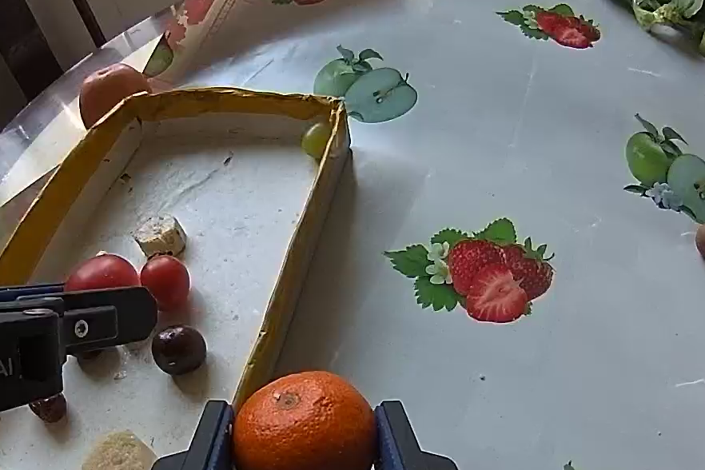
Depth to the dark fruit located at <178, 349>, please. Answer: The camera is 24.2 centimeters from the dark fruit located at <178, 349>.
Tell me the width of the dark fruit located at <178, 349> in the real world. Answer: I'd put it at 2.8 centimeters.
